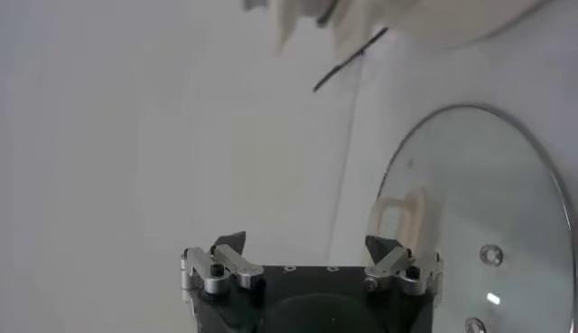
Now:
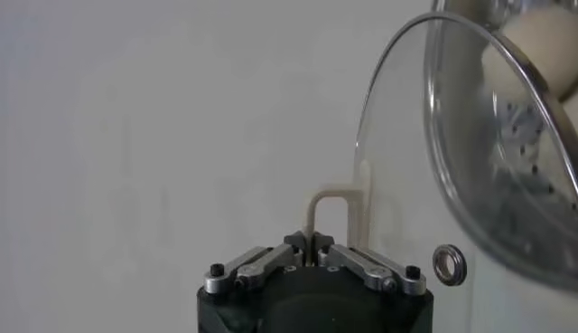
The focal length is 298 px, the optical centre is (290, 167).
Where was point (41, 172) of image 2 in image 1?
out of view
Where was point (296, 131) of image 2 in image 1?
[181, 27]
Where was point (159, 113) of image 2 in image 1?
out of view
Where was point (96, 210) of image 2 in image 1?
out of view
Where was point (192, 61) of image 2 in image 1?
out of view
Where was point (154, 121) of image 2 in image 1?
out of view
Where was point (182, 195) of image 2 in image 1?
[54, 73]
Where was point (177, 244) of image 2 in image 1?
[42, 125]
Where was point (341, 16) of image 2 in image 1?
out of view
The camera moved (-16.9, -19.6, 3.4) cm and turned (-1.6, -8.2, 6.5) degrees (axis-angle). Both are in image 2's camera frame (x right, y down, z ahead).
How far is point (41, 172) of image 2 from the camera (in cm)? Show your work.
In image 1: out of view, so can't triangulate
Depth by eye ~ 55.3 cm
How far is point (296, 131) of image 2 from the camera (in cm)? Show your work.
In image 1: (181, 27)
Lens distortion: small
Without the rotation = (181, 27) rotated by (1.6, 8.2, -6.5) degrees = (211, 34)
Shift in y = 34 - 131 = -97 px
Pixels from centre = 34 - 167 = -133 px
Depth = (focal length * move down - pixels from centre * move ahead) / shift = (298 * (-19.6) - (-133) * 3.4) / (-97) = (-5840.8 - (-452.2)) / (-97) = -5388.6 / (-97) = 55.6 cm
